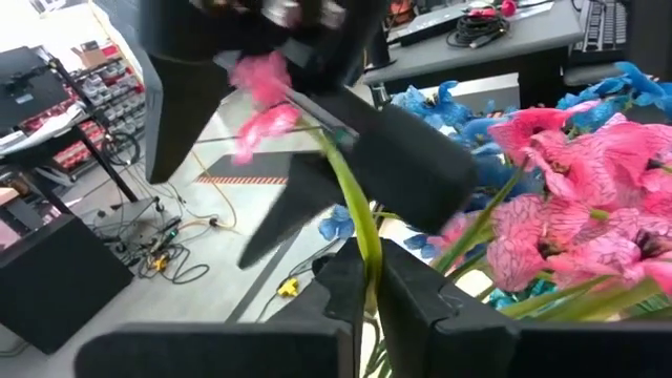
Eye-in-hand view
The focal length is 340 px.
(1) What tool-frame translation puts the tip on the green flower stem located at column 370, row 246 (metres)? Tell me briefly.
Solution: I'd say 0.001 metres left, 0.009 metres up and 0.013 metres back.
